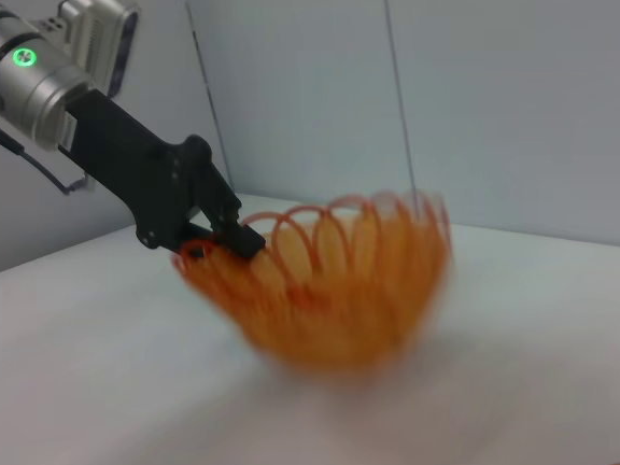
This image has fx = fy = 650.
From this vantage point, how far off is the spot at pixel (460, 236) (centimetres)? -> 59.6cm.
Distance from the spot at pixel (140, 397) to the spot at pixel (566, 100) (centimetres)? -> 37.6cm.
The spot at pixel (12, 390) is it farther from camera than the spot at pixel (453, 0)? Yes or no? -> No.
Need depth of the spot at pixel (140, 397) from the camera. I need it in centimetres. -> 42.5cm.
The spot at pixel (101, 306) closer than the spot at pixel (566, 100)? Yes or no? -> No.
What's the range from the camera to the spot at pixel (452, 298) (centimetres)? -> 47.0cm.
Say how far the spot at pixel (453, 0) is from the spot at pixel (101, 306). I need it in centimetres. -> 41.5cm.
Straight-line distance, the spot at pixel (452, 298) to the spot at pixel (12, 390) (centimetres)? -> 32.4cm.
